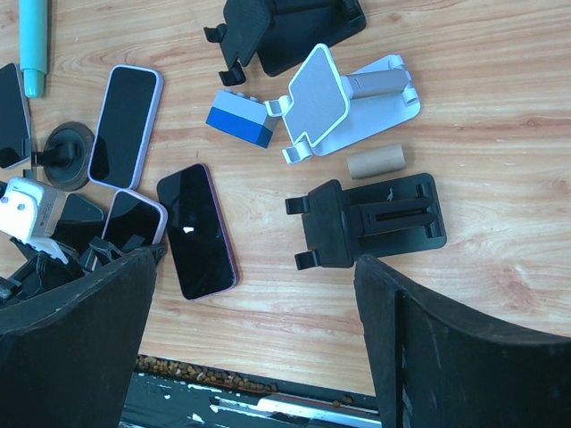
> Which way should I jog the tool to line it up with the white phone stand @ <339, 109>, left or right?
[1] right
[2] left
[1] right
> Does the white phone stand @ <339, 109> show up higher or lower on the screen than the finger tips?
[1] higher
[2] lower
[1] higher
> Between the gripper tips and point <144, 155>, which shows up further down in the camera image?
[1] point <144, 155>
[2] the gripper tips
[2] the gripper tips
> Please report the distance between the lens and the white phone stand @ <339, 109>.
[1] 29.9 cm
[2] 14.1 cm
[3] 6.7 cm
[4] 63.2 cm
[1] 29.9 cm
